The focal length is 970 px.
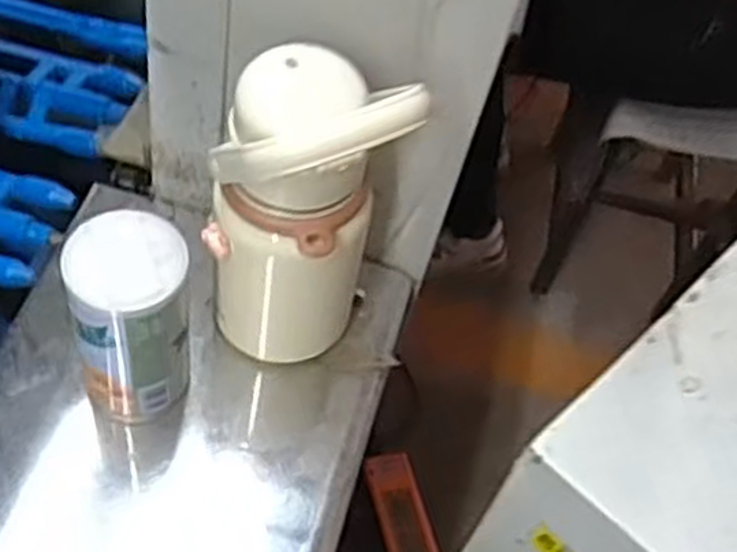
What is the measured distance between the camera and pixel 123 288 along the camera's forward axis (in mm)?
485

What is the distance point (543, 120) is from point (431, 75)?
1.372 m

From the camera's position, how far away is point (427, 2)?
49.9cm

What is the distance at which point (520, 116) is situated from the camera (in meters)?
1.892

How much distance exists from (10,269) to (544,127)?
53.69 inches

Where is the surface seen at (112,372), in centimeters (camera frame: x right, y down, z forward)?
(-14.5, 5.5, 54.0)

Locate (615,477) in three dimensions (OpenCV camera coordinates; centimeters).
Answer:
(10.4, 8.5, 42.7)

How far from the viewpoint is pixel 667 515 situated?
1.386 ft

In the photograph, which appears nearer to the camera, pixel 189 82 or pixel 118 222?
pixel 118 222

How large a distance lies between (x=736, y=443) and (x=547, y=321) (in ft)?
3.760

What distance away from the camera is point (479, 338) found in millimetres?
1527

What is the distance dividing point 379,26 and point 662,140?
0.769m

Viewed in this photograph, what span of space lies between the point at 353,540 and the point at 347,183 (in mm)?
852

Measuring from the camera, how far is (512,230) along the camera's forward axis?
1.699 meters

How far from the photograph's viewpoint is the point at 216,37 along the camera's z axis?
21.71 inches

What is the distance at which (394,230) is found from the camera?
0.646 m

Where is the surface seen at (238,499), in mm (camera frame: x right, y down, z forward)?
(-135, 231, 1001)

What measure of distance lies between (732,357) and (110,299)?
0.989 feet

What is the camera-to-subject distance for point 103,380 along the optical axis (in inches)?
21.77
